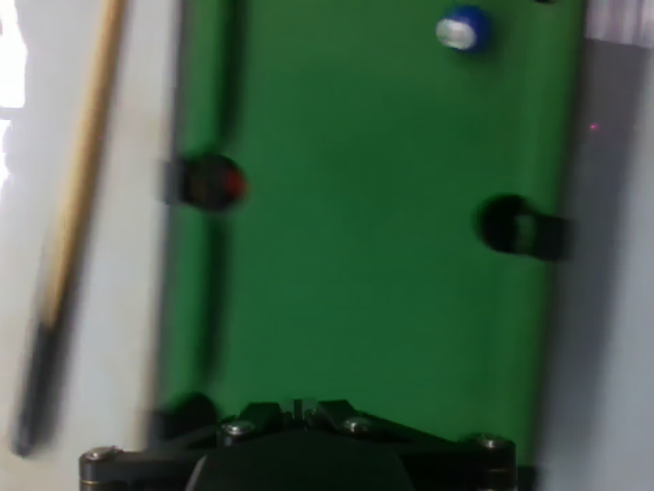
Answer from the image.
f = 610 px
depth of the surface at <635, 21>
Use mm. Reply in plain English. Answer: 410 mm from the camera.
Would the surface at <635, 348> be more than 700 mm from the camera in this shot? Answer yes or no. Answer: no
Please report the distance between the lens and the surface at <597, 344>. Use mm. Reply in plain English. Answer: Roughly 427 mm.
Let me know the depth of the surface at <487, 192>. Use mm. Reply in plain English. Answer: It's roughly 359 mm from the lens.
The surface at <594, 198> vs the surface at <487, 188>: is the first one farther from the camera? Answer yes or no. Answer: yes
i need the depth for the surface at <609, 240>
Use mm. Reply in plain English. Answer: Around 421 mm.
